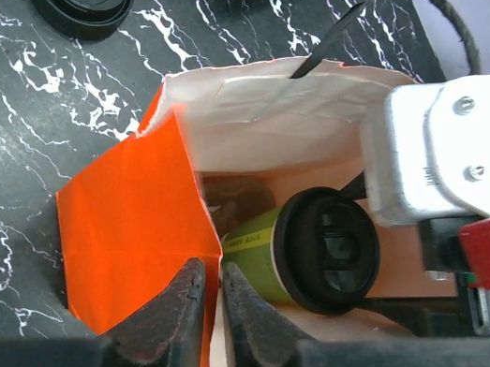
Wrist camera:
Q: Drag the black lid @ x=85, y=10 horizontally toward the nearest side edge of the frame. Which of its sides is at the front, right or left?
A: Left.
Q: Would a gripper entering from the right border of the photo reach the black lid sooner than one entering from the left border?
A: No.
